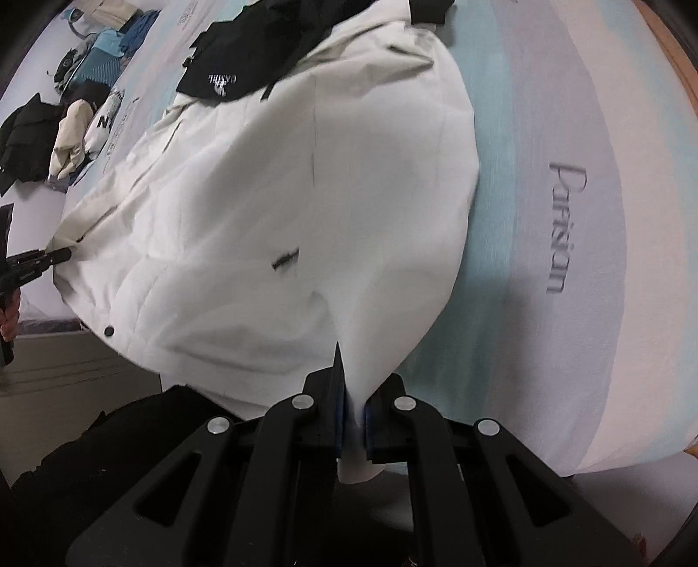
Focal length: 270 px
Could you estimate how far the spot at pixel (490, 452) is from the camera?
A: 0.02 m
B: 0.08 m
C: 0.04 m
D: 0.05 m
D
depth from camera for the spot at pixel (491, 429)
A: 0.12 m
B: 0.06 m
B
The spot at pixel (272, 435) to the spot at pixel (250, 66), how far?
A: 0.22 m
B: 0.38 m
B
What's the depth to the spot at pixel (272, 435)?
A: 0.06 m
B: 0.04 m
A
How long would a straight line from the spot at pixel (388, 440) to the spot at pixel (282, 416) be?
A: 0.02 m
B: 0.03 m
B
